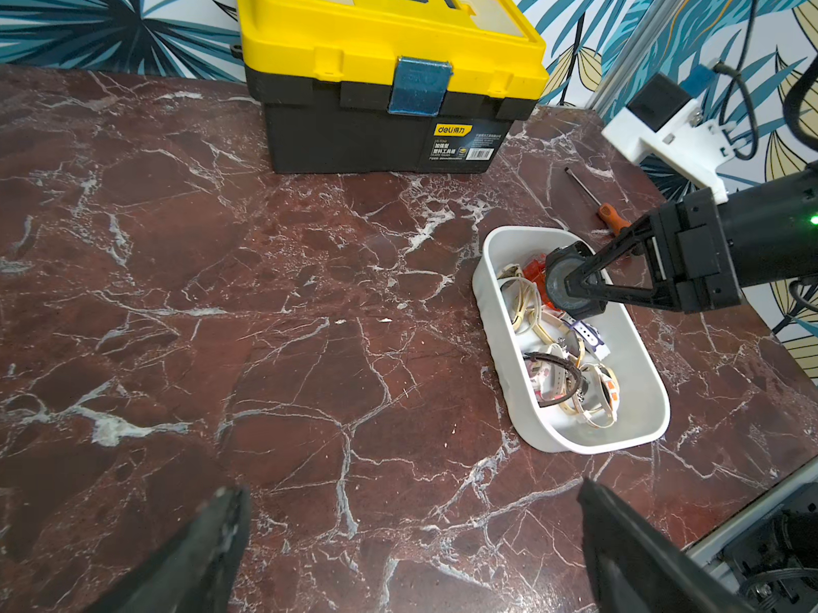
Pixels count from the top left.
### up/down in my cam frame to face the storage box at (385, 84)
Options: up | down
up

### The storage box at (385, 84) - right of the hand or not?
Options: No | Yes
No

### In the approach direction, what's the distance between the fingertips and the storage box at (385, 84)?
Options: 528 mm | 368 mm | 256 mm
368 mm

